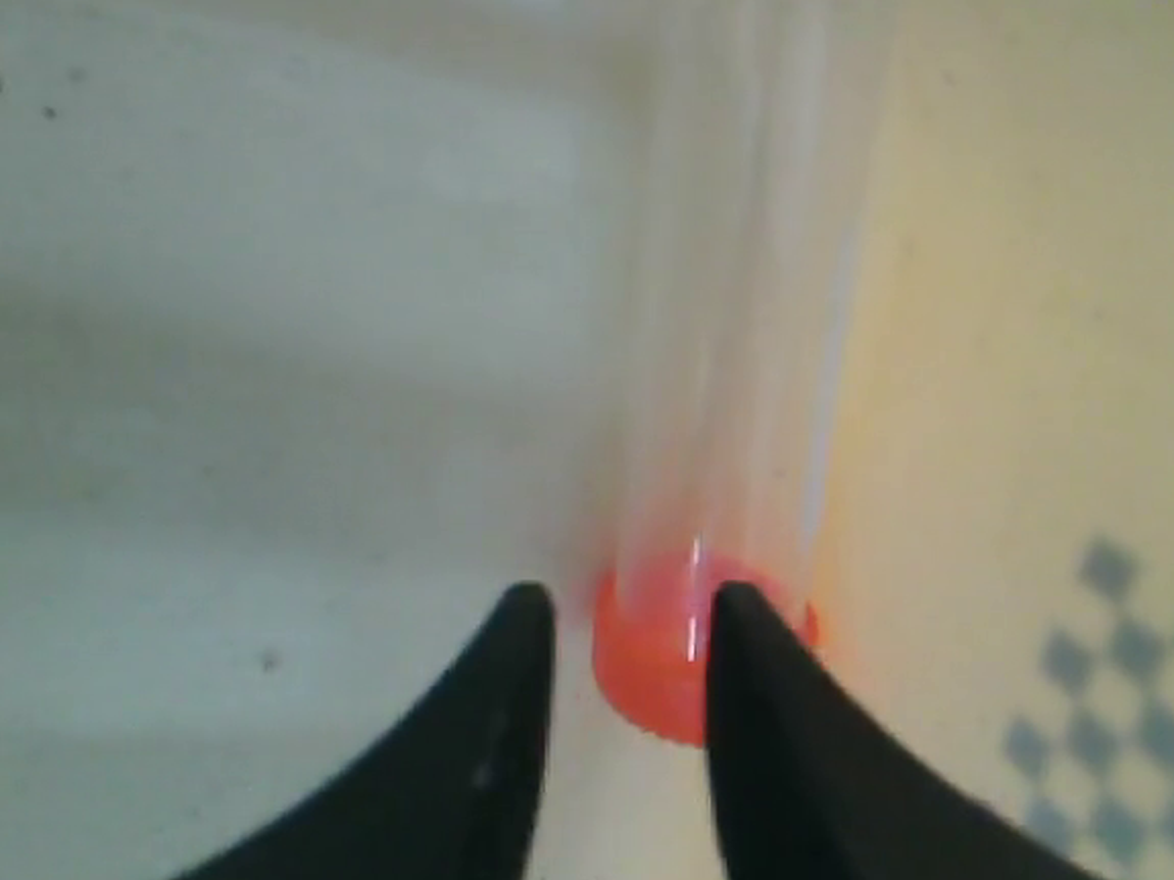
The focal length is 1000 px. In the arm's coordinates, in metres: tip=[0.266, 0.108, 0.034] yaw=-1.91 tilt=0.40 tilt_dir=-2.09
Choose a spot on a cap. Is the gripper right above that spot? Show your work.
Cap: pixel (650, 674)
Where the gripper would land: (542, 507)
Gap right in the picture ≈ 0.010 m
Gap up in the picture ≈ -0.021 m
Picture right, in the arm's axes = (cos(yaw), sin(yaw)) = (cos(-1.91), sin(-1.91)) = (-0.333, -0.943)
Picture up, in the arm's axes = (-sin(yaw), cos(yaw)) = (0.943, -0.333)
Move = gap right · picture right + gap up · picture up = 0.010 · (-0.333, -0.943) + (-0.021) · (0.943, -0.333) = (-0.023, -0.002) m
New position = tip + move = (0.266, 0.108) + (-0.023, -0.002) = (0.243, 0.106) m
Length of the move = √((-0.023)² + (-0.002)²) = 0.023 m
Lined up (within 0.02 m)? 0.023 ≥ 0.02, so no
